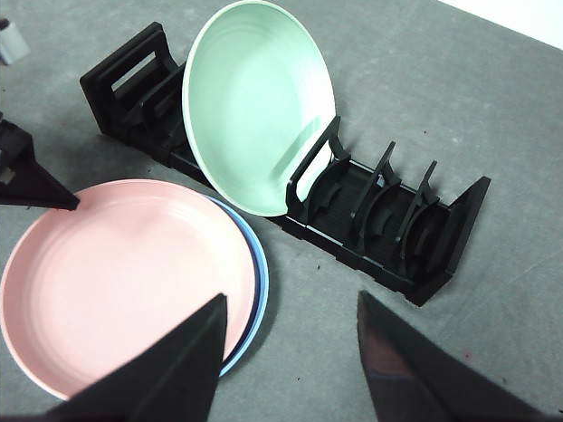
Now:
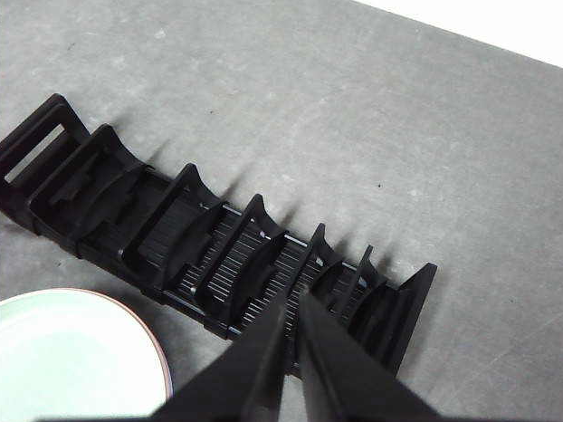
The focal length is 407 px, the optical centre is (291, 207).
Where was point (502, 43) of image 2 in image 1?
[525, 31]
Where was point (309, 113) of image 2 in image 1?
[361, 70]
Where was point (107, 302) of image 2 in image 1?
[203, 196]
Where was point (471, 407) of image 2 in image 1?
[507, 303]
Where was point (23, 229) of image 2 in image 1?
[113, 139]
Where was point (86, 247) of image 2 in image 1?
[177, 157]
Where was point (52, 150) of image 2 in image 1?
[146, 73]
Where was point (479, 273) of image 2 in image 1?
[511, 205]
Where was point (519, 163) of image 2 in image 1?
[541, 124]
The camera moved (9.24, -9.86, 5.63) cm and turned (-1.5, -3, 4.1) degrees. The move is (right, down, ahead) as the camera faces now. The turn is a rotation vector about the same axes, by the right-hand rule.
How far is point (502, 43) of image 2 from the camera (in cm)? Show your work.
Same point in image 1: (525, 31)
Lens distortion: small
Corrected for the turn = (525, 31) rotated by (1.5, 3, -4.1) degrees = (543, -6)
Disparity in y = -6 - 43 = -49 px
Pixels from centre = -6 - 207 = -213 px
Depth = (focal length * move down - pixels from centre * move ahead) / disparity = (407 * (-9.86) - (-213) * 5.63) / (-49) = (-4013.02 - (-1199.19)) / (-49) = -2813.83 / (-49) = 57.4 cm
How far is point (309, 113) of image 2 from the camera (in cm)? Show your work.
Same point in image 1: (361, 70)
Lens distortion: small
Corrected for the turn = (361, 70) rotated by (1.5, 3, -4.1) degrees = (373, 51)
Disparity in x = 373 - 309 = 64 px
Pixels from centre = 373 - 291 = 82 px
Depth = (focal length * move right - pixels from centre * move ahead) / disparity = (407 * 9.24 - 82 * 5.63) / 64 = (3760.68 - 461.66) / 64 = 3299.02 / 64 = 51.5 cm
